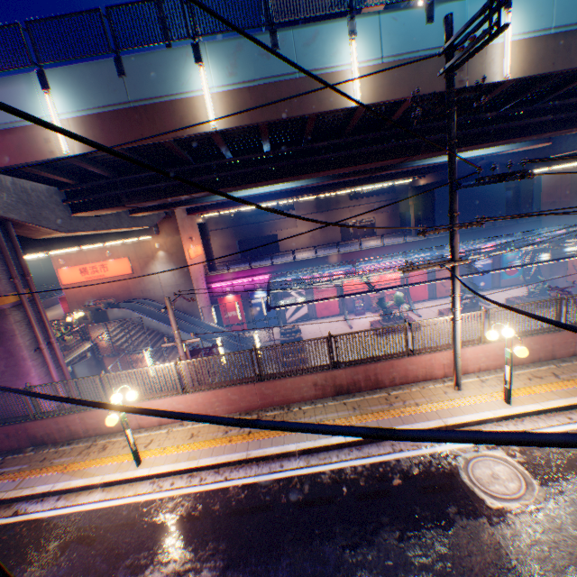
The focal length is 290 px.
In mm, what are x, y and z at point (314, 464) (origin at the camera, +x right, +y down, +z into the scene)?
(676, 4635, 7586)

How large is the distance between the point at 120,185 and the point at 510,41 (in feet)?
52.3

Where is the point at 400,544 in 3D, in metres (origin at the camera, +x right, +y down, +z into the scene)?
(2.15, 4.91, 5.52)

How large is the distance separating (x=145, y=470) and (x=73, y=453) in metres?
3.14

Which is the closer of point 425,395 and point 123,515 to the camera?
point 123,515

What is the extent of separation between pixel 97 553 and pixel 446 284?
35.4 m

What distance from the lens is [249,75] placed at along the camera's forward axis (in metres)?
9.44

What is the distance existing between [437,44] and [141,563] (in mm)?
16135

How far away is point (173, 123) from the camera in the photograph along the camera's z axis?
31.9ft

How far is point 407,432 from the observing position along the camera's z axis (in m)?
0.94

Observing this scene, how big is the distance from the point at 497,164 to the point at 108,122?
29.2 meters

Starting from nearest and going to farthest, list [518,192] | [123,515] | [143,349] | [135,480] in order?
1. [123,515]
2. [135,480]
3. [143,349]
4. [518,192]

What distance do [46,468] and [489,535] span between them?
38.3 feet

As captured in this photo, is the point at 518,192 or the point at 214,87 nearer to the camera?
the point at 214,87

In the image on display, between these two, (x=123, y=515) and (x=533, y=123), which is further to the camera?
(x=533, y=123)

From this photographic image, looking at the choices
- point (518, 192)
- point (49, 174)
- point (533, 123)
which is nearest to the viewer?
point (49, 174)

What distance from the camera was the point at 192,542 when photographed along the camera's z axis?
6.20 meters

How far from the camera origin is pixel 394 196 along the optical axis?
50.7 m

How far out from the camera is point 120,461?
855 cm

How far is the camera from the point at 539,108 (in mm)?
12859

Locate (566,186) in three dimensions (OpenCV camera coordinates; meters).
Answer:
(27.30, -10.04, 28.31)

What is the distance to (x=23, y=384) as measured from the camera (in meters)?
11.1

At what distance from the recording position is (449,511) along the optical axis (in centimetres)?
595
